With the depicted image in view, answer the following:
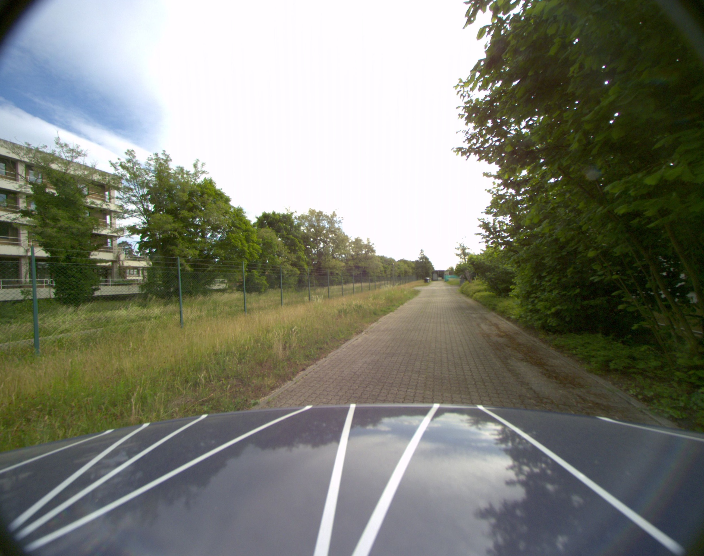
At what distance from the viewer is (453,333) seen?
24.1 ft

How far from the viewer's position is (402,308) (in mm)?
14442

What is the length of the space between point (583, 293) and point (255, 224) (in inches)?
1315

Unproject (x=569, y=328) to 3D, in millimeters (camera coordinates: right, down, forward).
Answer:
(4348, 967, 4984)

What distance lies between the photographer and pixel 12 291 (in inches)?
825

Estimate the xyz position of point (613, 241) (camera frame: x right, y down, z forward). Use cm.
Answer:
(319, -49, 303)

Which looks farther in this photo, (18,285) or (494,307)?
(18,285)

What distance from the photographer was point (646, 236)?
256cm

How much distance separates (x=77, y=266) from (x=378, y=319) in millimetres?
20322

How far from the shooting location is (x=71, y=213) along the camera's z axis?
15966 mm

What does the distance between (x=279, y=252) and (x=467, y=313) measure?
85.6 feet

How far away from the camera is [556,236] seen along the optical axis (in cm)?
385

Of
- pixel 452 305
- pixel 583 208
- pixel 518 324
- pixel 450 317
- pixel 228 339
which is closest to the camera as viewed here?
pixel 583 208

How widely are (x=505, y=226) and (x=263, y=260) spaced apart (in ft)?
90.0

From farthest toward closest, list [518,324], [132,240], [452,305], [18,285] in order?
1. [18,285]
2. [132,240]
3. [452,305]
4. [518,324]

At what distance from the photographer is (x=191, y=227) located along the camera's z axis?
73.8 ft

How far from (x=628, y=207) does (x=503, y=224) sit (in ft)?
18.4

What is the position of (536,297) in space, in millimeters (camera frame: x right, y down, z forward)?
(4288, 385, 5787)

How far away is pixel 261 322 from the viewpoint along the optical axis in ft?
28.8

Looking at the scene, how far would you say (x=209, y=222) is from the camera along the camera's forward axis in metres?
20.9

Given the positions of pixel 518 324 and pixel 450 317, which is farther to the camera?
pixel 450 317

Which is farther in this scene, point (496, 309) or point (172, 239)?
point (172, 239)

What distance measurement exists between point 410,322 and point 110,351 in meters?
8.91
